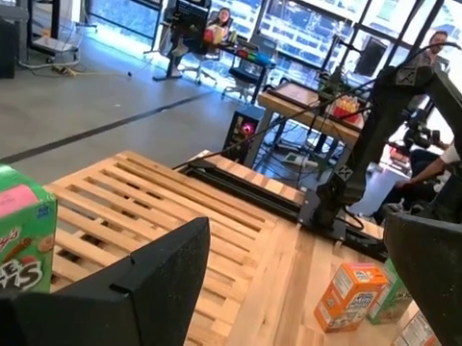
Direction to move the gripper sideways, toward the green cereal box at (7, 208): left.
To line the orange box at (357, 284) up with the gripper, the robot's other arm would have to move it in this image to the left.
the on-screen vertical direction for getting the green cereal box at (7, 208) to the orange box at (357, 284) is down
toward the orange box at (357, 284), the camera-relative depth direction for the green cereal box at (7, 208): farther
